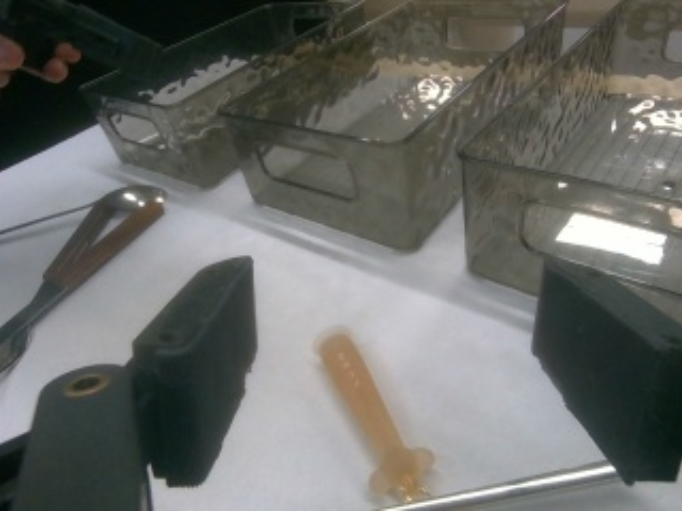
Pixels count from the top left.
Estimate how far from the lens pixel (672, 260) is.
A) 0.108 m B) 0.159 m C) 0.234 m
C) 0.234 m

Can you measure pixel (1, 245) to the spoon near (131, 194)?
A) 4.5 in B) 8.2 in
A) 4.5 in

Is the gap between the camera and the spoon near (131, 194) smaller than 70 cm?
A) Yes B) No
A) Yes

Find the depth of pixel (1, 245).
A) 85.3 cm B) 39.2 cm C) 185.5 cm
B) 39.2 cm

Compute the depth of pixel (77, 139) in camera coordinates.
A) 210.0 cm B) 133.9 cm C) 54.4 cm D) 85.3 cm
C) 54.4 cm

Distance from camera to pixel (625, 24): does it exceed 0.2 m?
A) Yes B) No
A) Yes

